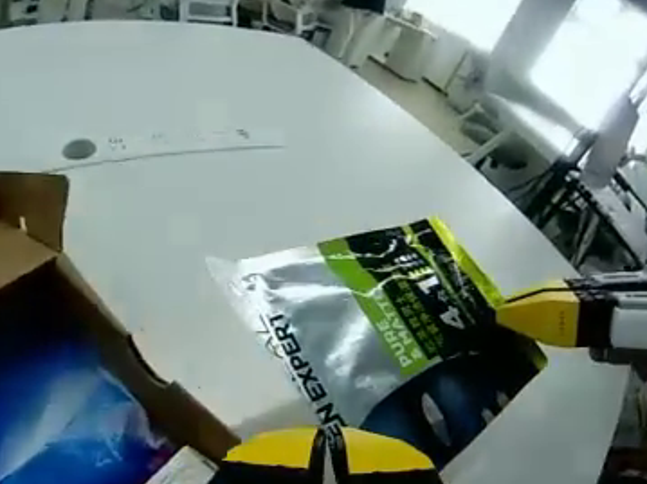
Is point (x=584, y=76) nearer than 700 cm to the camera or not? Answer yes or no.
Yes
How far into the scene is point (x=464, y=38), counting from the camera in cm?
That's 374.4 cm.
For the log: distance between point (x=137, y=44) and point (x=74, y=204) in cm?
About 49.5 cm.
What's the camera-distance offset of point (x=173, y=117) beyond point (x=74, y=204) in cm?
Close to 16.0 cm.
Depth estimate for point (x=462, y=481), please. Report lengths in cm.
Point (x=462, y=481) sits about 24.0 cm away.
Find which of point (x=137, y=44) and point (x=363, y=53) lies farther from the camera.
Point (x=363, y=53).
What's the spatial distance between point (x=464, y=38) and point (x=462, y=481) in cm?
Approximately 459.6 cm.
